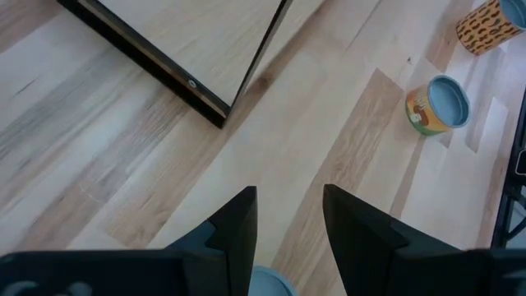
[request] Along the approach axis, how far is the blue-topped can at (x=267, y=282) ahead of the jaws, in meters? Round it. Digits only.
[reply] 0.03
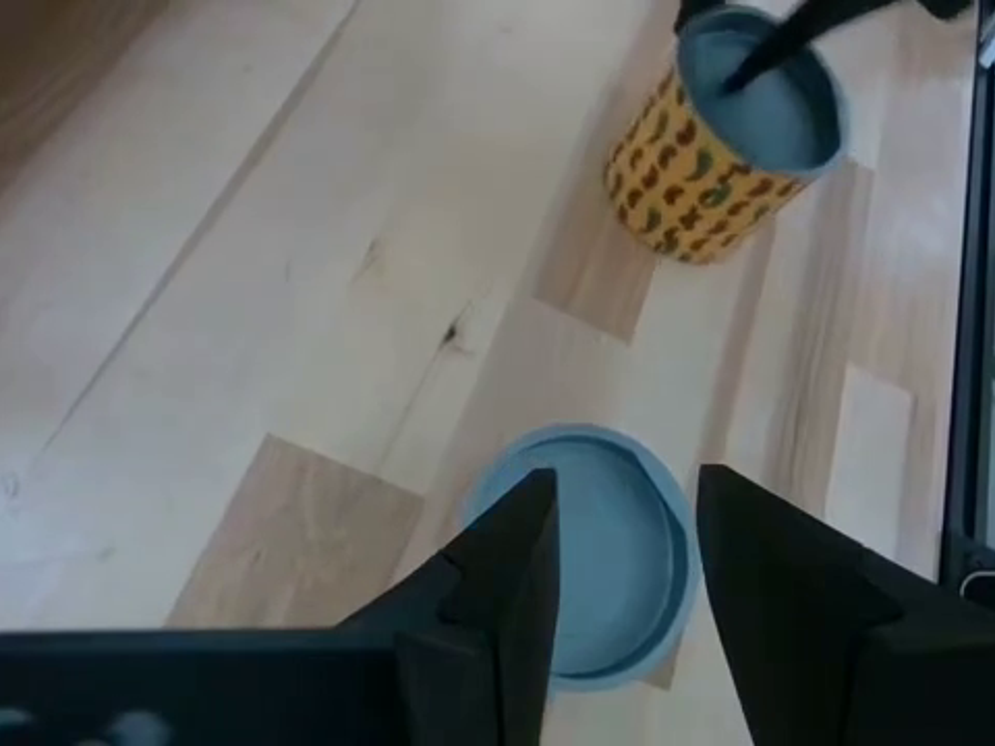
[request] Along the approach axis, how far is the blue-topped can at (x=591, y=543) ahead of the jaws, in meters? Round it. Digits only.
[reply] 0.05
